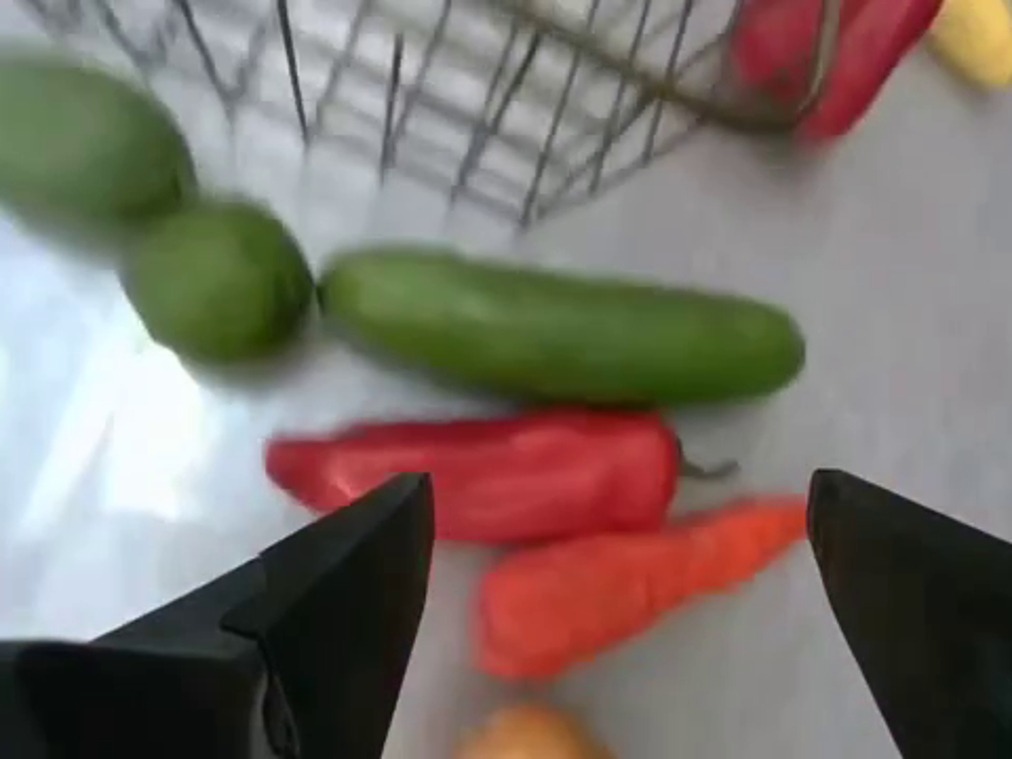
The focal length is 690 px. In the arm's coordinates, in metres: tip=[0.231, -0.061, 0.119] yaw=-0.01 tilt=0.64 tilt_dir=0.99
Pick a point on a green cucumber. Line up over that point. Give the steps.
Green cucumber: at (532, 334)
Spot straight below the gripper: (475, 508)
Error right in the image ≈ 0.013 m
Error up in the image ≈ 0.049 m
Image right, in the arm's axes = (cos(yaw), sin(yaw)) = (cos(-0.01), sin(-0.01)) = (1.000, -0.010)
Image up, in the arm's axes = (-sin(yaw), cos(yaw)) = (0.010, 1.000)
Move = error right × image right + error up × image up = 0.013 × (1.000, -0.010) + 0.049 × (0.010, 1.000) = (0.013, 0.049) m
New position = tip + move = (0.231, -0.061) + (0.013, 0.049) = (0.244, -0.012) m
Distance to move = √(0.013² + 0.049²) = 0.051 m
Already lined up (within 0.02 m)? 0.051 ≥ 0.02, so no
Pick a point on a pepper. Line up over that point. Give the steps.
Pepper: at (545, 475)
Spot straight below the gripper: (475, 508)
Error right in the image ≈ 0.019 m
Error up in the image ≈ 0.009 m
Image right, in the arm's axes = (cos(yaw), sin(yaw)) = (cos(-0.01), sin(-0.01)) = (1.000, -0.010)
Image up, in the arm's axes = (-sin(yaw), cos(yaw)) = (0.010, 1.000)
Move = error right × image right + error up × image up = 0.019 × (1.000, -0.010) + 0.009 × (0.010, 1.000) = (0.019, 0.009) m
New position = tip + move = (0.231, -0.061) + (0.019, 0.009) = (0.250, -0.052) m
Distance to move = √(0.019² + 0.009²) = 0.021 m
Already lined up (within 0.02 m)? 0.021 ≥ 0.02, so no
